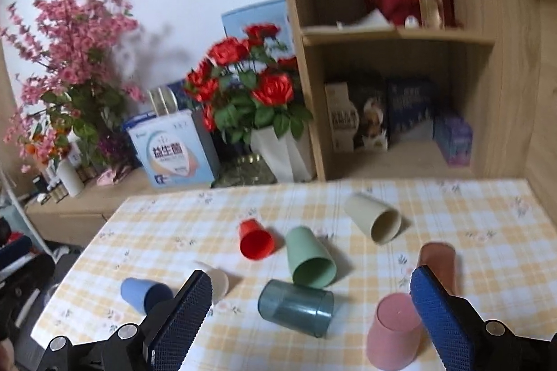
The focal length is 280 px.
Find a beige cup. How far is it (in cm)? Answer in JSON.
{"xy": [372, 216], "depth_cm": 45.7}
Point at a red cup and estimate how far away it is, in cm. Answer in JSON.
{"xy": [257, 242], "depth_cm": 50.9}
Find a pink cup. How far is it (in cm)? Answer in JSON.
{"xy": [394, 333], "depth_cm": 25.2}
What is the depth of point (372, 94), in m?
0.719
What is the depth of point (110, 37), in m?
0.687
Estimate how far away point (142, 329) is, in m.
0.072
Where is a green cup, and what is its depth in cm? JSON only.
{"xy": [302, 254], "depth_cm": 40.6}
